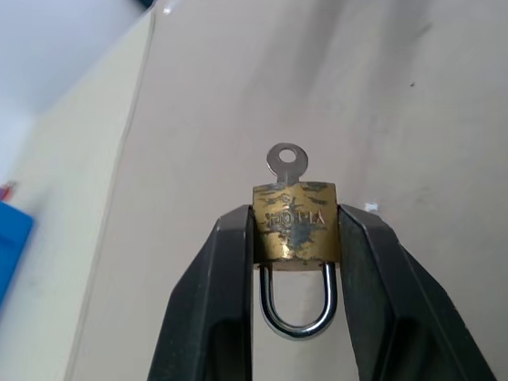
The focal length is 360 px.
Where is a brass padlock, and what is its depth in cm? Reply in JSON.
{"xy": [295, 213], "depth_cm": 8.8}
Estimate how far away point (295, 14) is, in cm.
27.8
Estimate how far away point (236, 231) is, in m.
0.077
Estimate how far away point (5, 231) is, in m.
0.405
